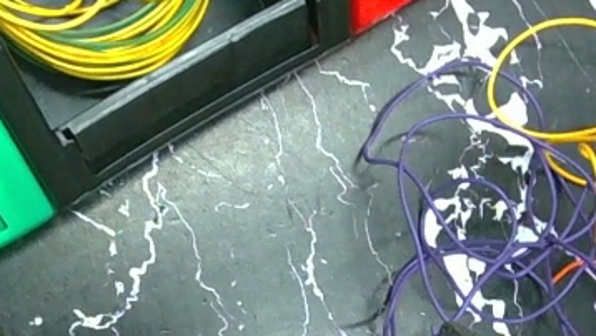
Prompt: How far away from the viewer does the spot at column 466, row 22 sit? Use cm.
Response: 31.4 centimeters

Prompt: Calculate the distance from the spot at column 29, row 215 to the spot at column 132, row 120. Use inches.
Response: 1.8 inches

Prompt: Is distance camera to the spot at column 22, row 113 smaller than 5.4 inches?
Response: No

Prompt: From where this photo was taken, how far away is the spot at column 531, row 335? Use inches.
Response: 11.9 inches

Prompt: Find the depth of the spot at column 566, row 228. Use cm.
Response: 31.4 centimeters

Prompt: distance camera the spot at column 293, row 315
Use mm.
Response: 277 millimeters

